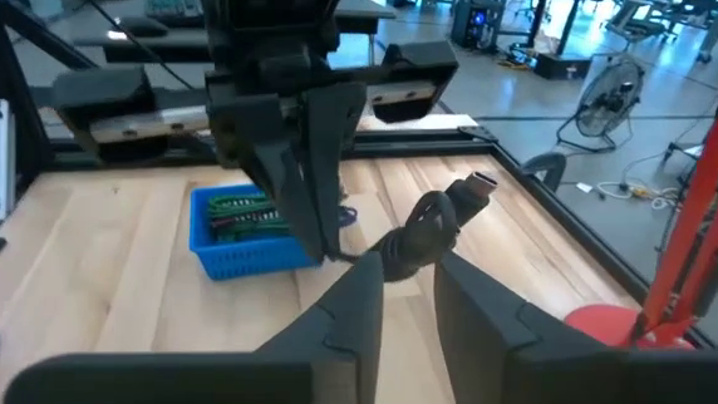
* **blue basket position in the image:** (244, 226)
* **distance from camera to the surface at (433, 80):** 22.6 cm
